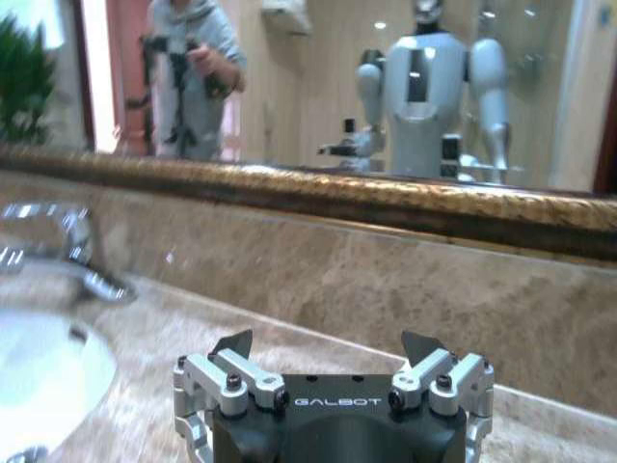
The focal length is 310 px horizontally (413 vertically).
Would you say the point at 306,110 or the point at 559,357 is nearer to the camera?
the point at 559,357

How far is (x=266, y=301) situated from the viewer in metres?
0.493

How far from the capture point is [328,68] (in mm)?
2948

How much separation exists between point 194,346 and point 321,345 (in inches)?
6.86

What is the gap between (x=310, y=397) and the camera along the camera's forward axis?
0.417 ft

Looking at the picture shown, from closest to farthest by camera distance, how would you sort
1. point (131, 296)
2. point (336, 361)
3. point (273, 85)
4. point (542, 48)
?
1. point (336, 361)
2. point (131, 296)
3. point (542, 48)
4. point (273, 85)

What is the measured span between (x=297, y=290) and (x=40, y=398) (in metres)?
0.310

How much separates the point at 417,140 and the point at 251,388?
3.870 feet

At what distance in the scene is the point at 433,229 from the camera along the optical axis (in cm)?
38.2

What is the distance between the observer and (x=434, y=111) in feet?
3.691

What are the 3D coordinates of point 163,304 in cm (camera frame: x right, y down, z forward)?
(-24.8, 8.4, 52.4)

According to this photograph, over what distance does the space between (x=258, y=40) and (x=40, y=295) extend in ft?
7.082

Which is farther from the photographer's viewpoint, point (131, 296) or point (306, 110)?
point (306, 110)

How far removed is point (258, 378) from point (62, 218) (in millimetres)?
534

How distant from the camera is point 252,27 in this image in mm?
2263

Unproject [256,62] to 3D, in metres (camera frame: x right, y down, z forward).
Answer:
(-0.412, -0.980, 2.349)

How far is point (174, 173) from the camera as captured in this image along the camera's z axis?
0.524m

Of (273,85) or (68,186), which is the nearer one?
(68,186)

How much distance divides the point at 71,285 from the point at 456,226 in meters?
0.630

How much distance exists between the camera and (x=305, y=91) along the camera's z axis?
302.9 cm

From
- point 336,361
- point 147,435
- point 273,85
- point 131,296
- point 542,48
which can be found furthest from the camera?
point 273,85

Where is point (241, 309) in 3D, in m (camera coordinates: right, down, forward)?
(-0.115, 0.088, 0.515)

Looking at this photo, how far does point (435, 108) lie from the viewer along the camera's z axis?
1.123 metres
